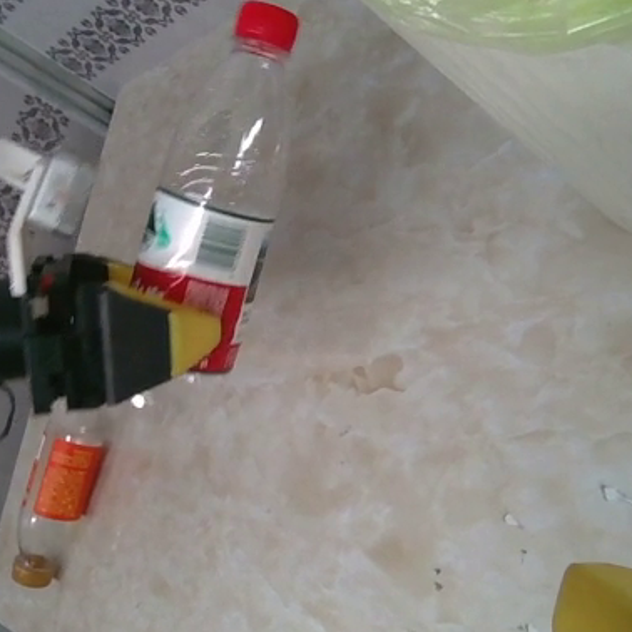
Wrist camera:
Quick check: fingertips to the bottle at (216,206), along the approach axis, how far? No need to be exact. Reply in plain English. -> Around 26 centimetres forward.
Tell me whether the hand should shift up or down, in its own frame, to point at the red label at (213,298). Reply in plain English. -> You'd move down.
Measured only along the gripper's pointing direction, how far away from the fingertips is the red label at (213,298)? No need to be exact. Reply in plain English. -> Still 26 centimetres.
